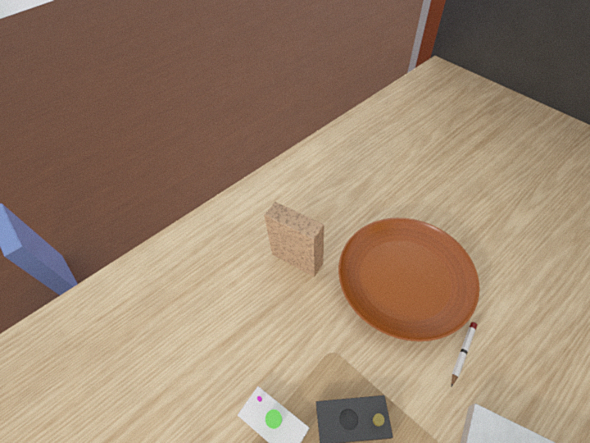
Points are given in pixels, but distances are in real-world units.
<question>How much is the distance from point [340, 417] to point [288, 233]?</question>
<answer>about 26.1 centimetres</answer>
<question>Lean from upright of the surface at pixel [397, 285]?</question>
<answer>about 90 degrees</answer>
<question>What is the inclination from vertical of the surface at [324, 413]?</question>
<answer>about 90 degrees</answer>
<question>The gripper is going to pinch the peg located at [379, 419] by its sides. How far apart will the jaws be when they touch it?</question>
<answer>about 1.3 centimetres</answer>
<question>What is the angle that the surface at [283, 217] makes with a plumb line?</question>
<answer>about 89 degrees</answer>
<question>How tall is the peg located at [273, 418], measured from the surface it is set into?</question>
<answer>about 0.9 centimetres</answer>
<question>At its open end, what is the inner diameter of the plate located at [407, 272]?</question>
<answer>about 21.5 centimetres</answer>
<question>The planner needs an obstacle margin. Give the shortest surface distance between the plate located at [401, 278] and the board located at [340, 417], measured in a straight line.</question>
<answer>about 7.9 centimetres</answer>
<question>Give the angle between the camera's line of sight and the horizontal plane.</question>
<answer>about 54 degrees</answer>
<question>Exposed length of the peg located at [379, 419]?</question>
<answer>about 1.1 centimetres</answer>
